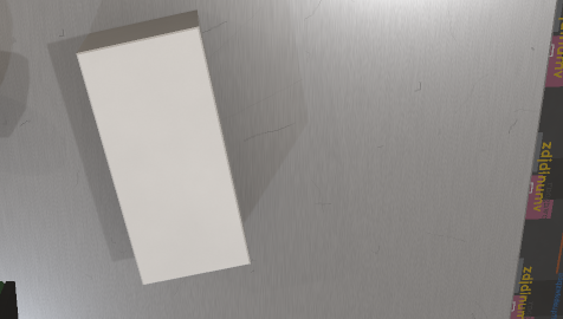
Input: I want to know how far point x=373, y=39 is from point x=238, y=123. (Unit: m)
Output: The distance is about 0.088 metres.
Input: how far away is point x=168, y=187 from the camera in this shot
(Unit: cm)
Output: Roughly 34.2 centimetres.
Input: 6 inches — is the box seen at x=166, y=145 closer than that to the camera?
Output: No
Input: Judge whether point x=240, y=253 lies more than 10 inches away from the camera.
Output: Yes
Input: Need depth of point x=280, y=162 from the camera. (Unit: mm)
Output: Roughly 395 millimetres from the viewpoint.
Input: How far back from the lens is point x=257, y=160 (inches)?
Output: About 15.5 inches.
